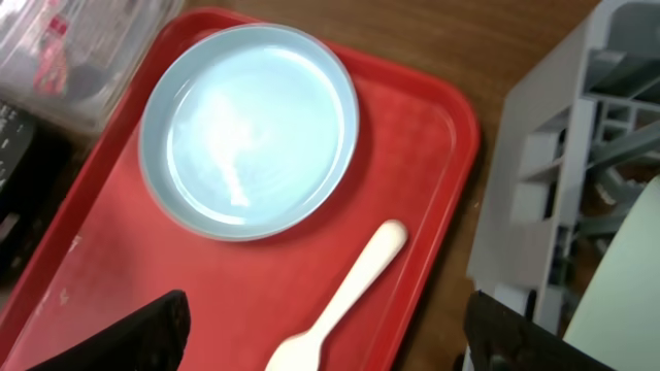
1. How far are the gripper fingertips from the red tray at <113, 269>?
26.5 cm
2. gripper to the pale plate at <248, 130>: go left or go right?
left
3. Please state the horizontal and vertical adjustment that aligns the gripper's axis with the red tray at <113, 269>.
left: 18.3 cm, then down: 11.3 cm
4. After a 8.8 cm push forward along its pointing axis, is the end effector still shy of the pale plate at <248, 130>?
yes
